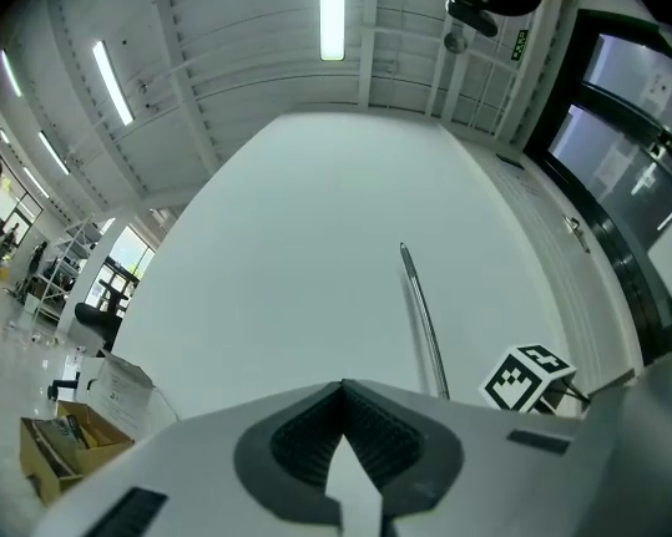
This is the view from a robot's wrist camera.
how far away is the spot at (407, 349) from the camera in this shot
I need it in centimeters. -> 37 centimeters, roughly.
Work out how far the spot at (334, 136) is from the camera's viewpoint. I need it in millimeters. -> 1077 millimeters from the camera.
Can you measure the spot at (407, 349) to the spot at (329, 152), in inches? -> It's about 39 inches.
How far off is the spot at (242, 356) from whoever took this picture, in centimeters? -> The camera is 36 centimeters from the spot at (242, 356).
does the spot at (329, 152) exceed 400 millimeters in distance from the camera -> Yep
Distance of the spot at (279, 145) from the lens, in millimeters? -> I'd estimate 1021 millimeters.
